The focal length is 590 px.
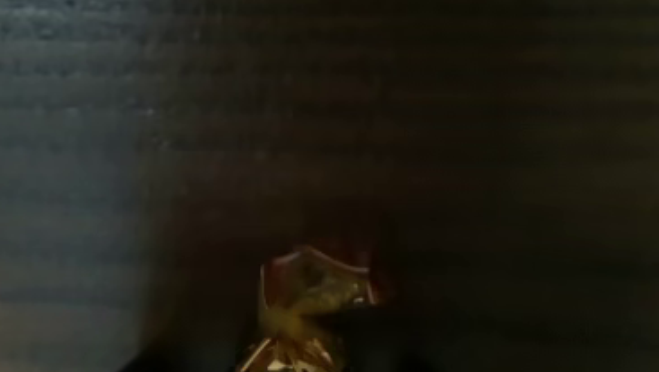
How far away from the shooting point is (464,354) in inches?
3.66

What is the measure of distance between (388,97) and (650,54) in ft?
0.106

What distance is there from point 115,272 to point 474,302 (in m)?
0.053

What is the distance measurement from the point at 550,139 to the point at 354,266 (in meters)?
0.031

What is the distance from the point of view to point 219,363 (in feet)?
0.300

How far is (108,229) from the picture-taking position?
0.081 meters

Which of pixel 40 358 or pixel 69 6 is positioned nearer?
pixel 69 6

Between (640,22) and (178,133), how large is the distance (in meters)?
0.058

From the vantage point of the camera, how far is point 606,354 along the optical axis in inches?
3.72

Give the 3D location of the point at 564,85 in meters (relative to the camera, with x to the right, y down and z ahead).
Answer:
(0.029, -0.013, 0.076)

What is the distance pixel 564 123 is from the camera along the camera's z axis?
0.078 metres

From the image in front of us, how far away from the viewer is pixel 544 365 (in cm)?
9.5

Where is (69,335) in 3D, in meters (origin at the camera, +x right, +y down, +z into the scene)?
(-0.040, 0.023, 0.088)

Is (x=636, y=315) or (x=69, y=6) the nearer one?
(x=69, y=6)

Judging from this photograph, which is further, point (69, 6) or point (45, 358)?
point (45, 358)

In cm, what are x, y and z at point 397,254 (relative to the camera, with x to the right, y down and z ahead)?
(1.0, 1.0, 8.5)

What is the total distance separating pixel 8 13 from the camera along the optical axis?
68 millimetres

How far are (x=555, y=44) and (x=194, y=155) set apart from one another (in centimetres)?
4.7

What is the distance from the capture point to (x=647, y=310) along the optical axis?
0.091 meters

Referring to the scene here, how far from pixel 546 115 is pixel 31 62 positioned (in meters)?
0.066

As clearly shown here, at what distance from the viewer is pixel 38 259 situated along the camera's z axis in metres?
0.082
